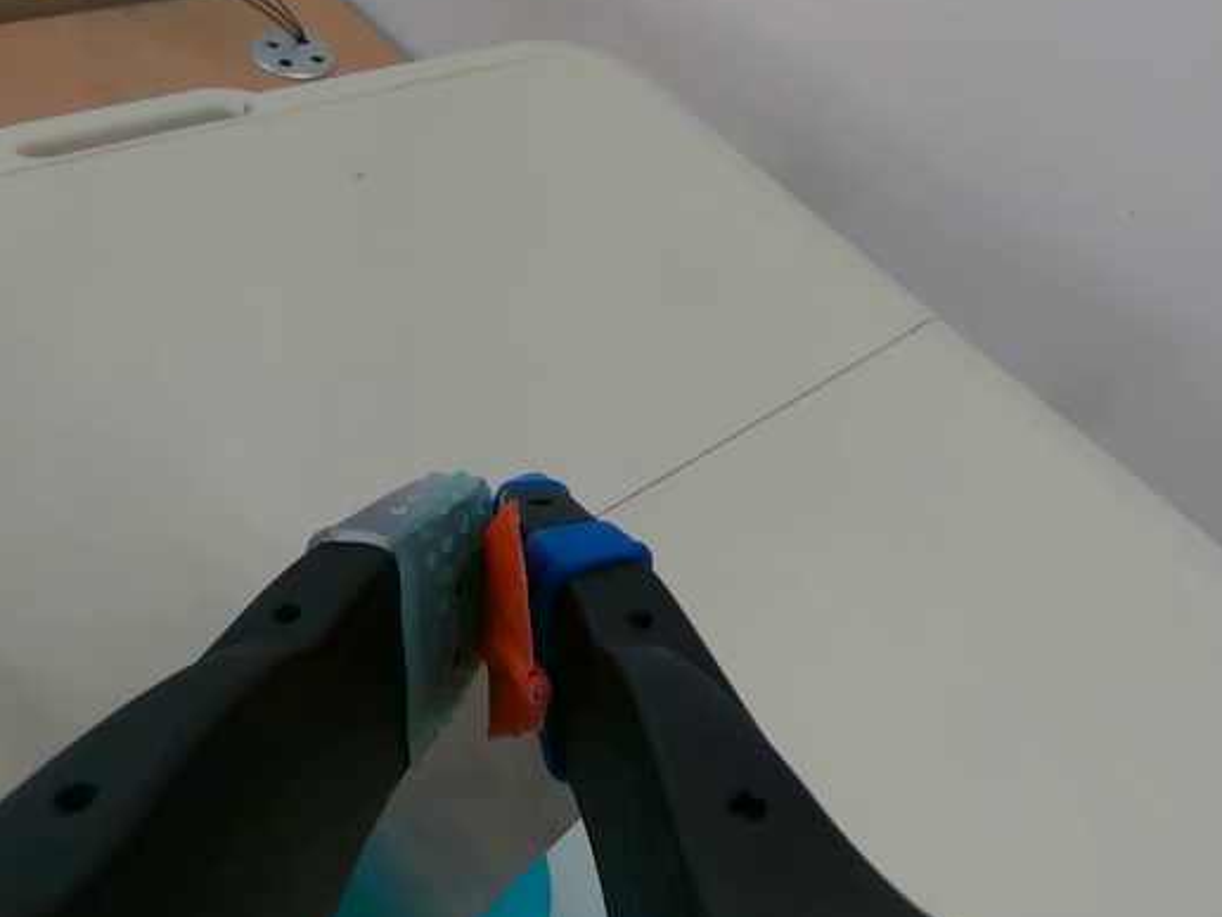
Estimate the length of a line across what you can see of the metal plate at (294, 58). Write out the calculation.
Physical span ≈ 7.4 cm
Opposite edges: (251, 46), (334, 64)
Span in pixels = √((334 − 251)² + (64 − 46)²) = 85 px
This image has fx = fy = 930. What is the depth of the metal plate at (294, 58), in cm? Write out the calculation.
Distance = focal length × physical span ÷ span in pixels = 930 × 7.4 ÷ 85 = 81.0 cm
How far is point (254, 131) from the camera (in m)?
0.41
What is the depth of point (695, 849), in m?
0.06
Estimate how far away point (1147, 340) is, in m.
0.51
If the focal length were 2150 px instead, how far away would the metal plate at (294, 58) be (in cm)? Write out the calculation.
Distance = focal length × physical span ÷ span in pixels = 2150 × 7.4 ÷ 85 = 187.2 cm
